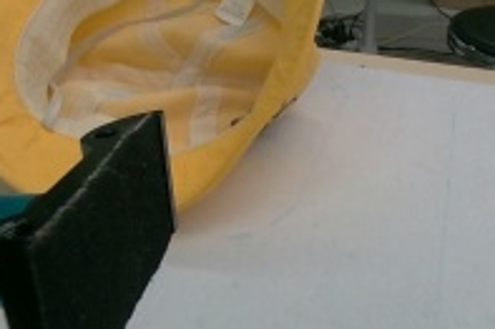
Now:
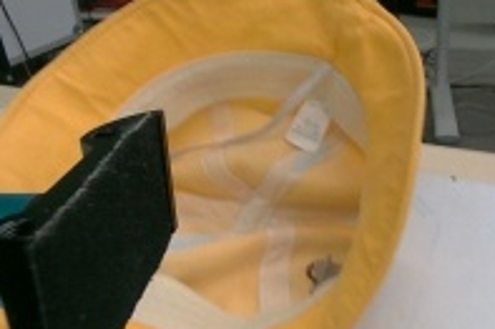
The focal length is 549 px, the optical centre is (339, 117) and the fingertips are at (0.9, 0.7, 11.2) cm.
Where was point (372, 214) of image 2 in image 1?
[281, 68]
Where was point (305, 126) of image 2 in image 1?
[232, 6]
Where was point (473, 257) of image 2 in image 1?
[373, 115]
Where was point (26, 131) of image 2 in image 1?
out of view
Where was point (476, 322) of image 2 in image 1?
[370, 155]
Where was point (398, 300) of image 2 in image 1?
[307, 141]
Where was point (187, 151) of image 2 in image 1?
[125, 25]
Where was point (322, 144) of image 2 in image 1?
[247, 21]
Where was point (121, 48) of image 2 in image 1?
out of view
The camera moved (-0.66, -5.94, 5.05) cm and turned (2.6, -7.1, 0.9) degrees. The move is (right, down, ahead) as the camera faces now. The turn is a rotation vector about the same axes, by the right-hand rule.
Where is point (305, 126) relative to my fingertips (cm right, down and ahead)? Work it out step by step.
Match in image 1: (232, 6)
Lens distortion: small
Without the rotation = (232, 6) rotated by (-2.6, 7.1, -0.9) degrees = (300, 34)
Disparity in y = 34 − 126 = -92 px
Pixels from centre = 34 − 117 = -83 px
Depth = (focal length × move down − pixels from centre × move ahead) ÷ disparity = (549 × (-5.94) − (-83) × 5.05) ÷ (-92) = (-3261.06 − (-419.15)) ÷ (-92) = -2841.91 ÷ (-92) = 30.9 cm
Right of the camera = (x − centre x) × depth ÷ focal length = (305 − 339) × 30.9 ÷ 549 = -1.9 cm
Down from the camera = (y − centre y) × depth ÷ focal length = (126 − 117) × 30.9 ÷ 549 = 0.5 cm
Offset = (right, down, depth) − fingertips = (-1.9, 0.5, 30.9) − (0.9, 0.7, 11.2) = (-2.8, -0.2, 19.7) cm
Between the fingers? no
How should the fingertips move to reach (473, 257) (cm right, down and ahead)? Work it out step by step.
Match in image 1: (373, 115)
Lens distortion: small
Without the rotation = (373, 115) rotated by (-2.6, 7.1, -0.9) degrees = (442, 139)
Disparity in y = 139 − 257 = -118 px
Pixels from centre = 139 − 117 = 22 px
Depth = (focal length × move down − pixels from centre × move ahead) ÷ disparity = (549 × (-5.94) − 22 × 5.05) ÷ (-118) = (-3261.06 − 111.1) ÷ (-118) = -3372.16 ÷ (-118) = 28.6 cm
Right of the camera = (x − centre x) × depth ÷ focal length = (473 − 339) × 28.6 ÷ 549 = 7.0 cm
Down from the camera = (y − centre y) × depth ÷ focal length = (257 − 117) × 28.6 ÷ 549 = 7.3 cm
Offset = (right, down, depth) − fingertips = (7.0, 7.3, 28.6) − (0.9, 0.7, 11.2) = (6.1, 6.6, 17.4) cm
Between the fingers? no
